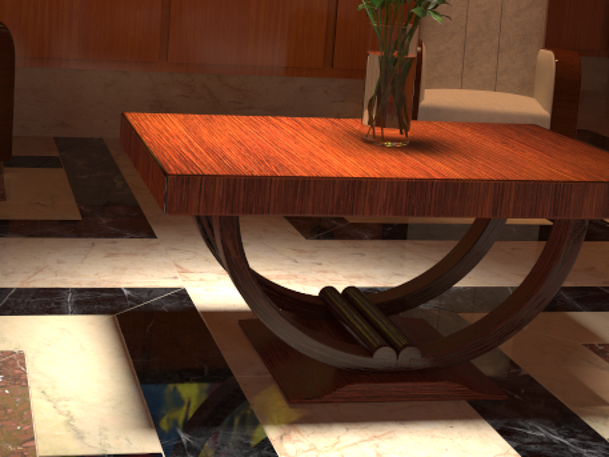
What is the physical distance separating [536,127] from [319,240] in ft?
3.21

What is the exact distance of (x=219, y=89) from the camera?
18.1 ft

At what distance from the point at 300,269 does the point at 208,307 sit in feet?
1.60

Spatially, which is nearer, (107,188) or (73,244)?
(73,244)

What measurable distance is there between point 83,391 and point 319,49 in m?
3.23

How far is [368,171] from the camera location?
2.54m

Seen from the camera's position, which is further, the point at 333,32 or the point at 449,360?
the point at 333,32

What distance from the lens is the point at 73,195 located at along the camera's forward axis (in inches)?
170

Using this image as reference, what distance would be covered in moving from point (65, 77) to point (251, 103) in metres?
0.89

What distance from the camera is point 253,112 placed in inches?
221

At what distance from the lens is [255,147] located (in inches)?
106

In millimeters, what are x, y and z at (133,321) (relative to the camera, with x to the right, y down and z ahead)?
(-443, 241, 3084)

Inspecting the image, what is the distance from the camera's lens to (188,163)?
8.10 ft

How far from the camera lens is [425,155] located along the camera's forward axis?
277cm

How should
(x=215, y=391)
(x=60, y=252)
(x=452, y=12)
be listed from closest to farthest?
(x=215, y=391) < (x=60, y=252) < (x=452, y=12)

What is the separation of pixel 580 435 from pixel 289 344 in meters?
0.65

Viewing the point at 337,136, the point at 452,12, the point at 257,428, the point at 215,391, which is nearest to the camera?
the point at 257,428

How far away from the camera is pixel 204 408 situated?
260 centimetres

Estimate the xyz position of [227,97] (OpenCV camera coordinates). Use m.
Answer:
(-0.36, -0.61, 5.54)

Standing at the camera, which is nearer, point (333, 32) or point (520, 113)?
point (520, 113)

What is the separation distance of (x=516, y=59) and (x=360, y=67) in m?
0.81

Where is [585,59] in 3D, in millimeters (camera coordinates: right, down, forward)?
(1983, -1201, 8446)

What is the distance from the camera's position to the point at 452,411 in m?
2.72
